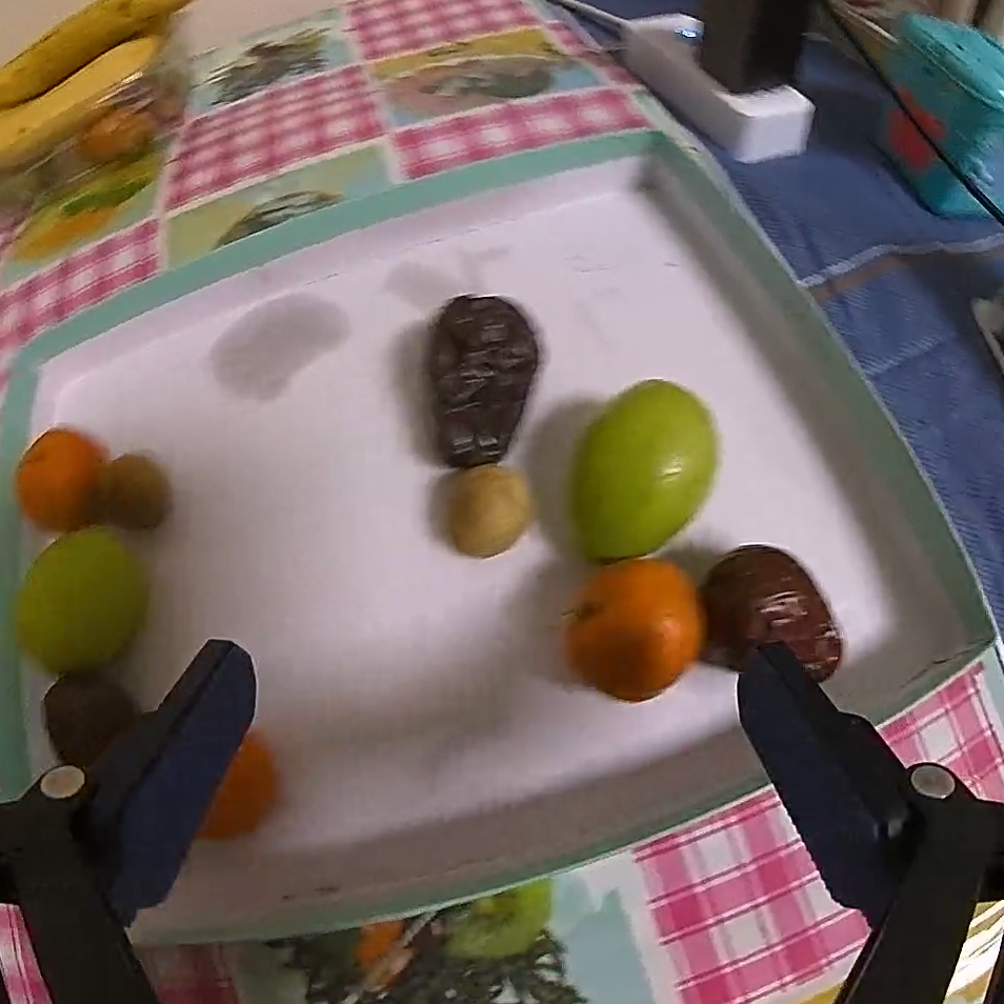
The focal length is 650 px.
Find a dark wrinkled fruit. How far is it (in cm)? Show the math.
Position in the image: (485, 358)
Edge pixels: (428, 382), (533, 382)
Size in the image = 533 - 428 = 105 px
True size ≈ 3.1 cm
Distance = focal length · true size / size in the image = 650 · 3.1 / 105 = 19.2 cm
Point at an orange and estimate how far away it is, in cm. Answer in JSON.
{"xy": [638, 623], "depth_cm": 14.2}
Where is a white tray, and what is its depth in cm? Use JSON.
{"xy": [444, 761], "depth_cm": 16.1}
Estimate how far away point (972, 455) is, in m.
0.183
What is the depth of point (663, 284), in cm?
22.8
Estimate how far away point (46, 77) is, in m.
0.283
